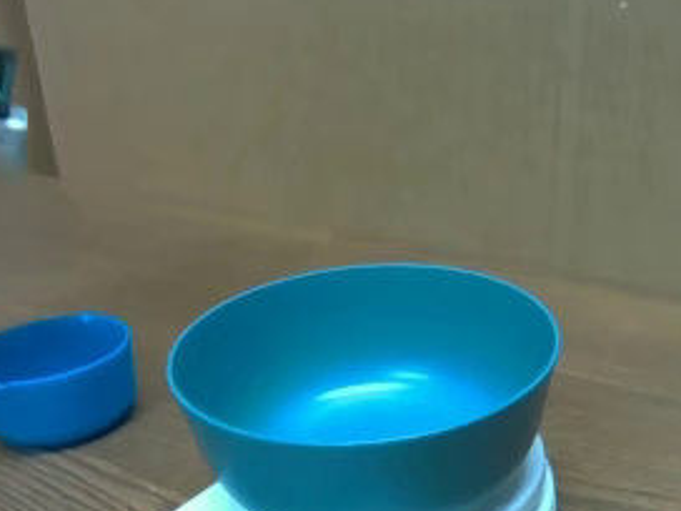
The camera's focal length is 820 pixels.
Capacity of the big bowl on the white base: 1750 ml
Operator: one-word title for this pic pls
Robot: Bowls
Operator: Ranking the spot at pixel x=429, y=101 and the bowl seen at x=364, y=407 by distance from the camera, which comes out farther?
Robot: The spot at pixel x=429, y=101
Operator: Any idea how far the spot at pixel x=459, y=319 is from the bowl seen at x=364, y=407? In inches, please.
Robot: About 2.6 in
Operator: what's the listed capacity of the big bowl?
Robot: 1750 ml
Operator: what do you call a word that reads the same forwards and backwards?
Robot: A palindrome
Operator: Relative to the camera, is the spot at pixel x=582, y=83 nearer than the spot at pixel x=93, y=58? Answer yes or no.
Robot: Yes
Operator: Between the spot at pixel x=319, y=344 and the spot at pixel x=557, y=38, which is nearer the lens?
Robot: The spot at pixel x=319, y=344
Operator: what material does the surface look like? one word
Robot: Wood
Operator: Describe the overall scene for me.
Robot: A large teal bowl sits on a white base in the foreground, with a smaller blue bowl or cup to its left. Both are on a brown wood-grain surface with a plain tan wall or panel behind. A blurry dark and pale object is partly visible at the left edge.
